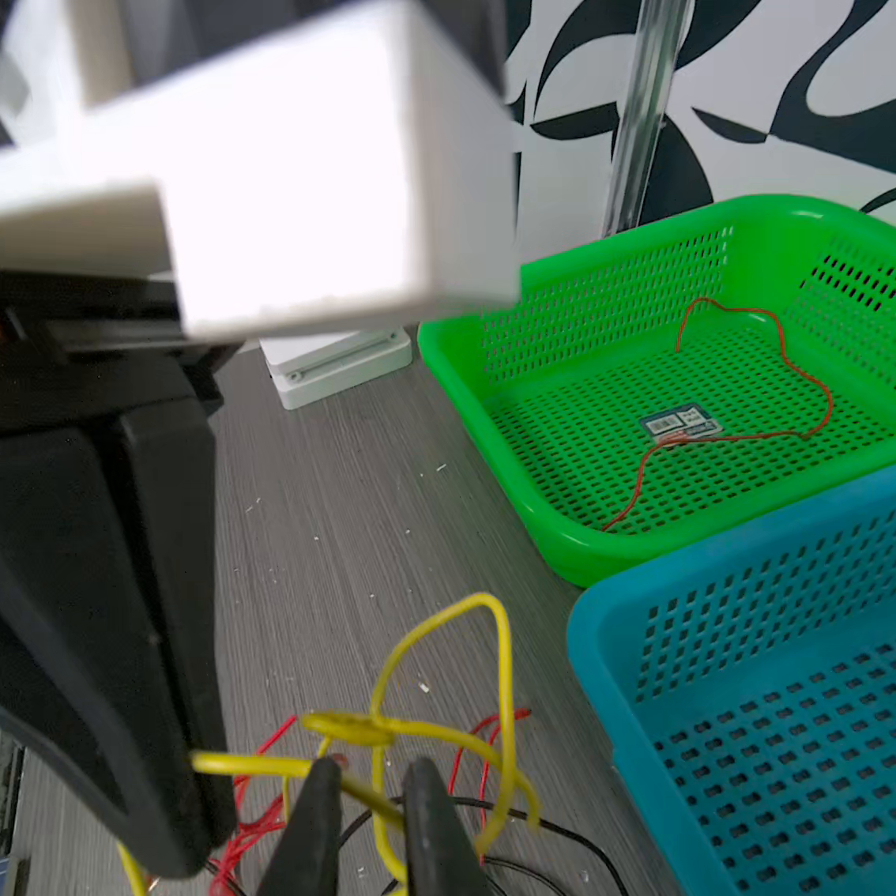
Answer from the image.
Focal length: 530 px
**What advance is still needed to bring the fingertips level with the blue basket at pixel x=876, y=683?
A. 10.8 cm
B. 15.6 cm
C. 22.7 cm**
B.

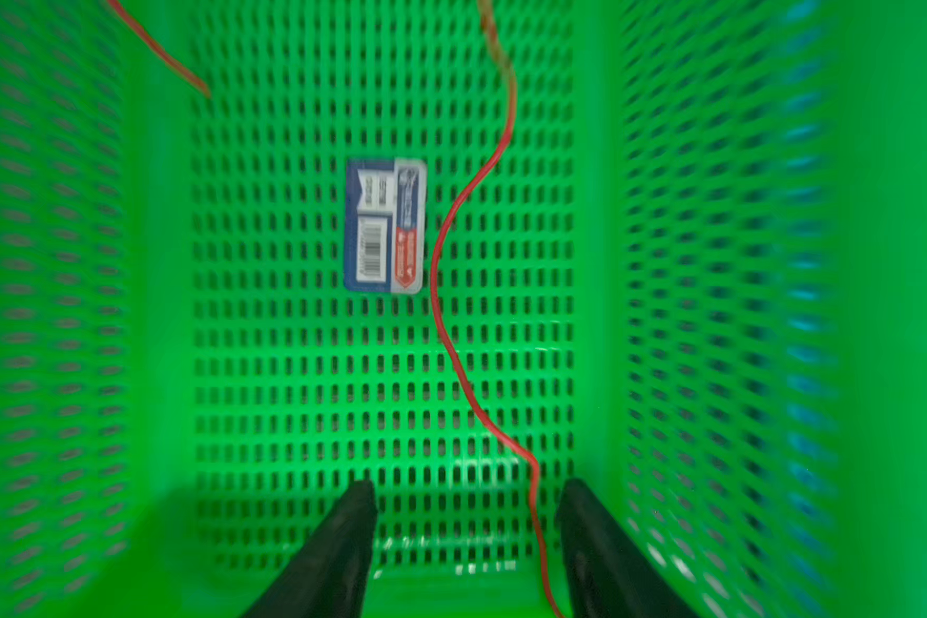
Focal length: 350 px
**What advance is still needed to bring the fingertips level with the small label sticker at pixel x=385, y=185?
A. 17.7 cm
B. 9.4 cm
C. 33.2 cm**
B.

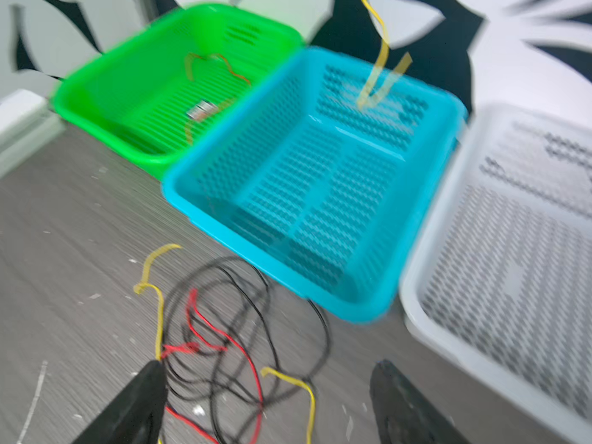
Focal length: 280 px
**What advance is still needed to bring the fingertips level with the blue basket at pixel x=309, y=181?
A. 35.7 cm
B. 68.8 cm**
A.

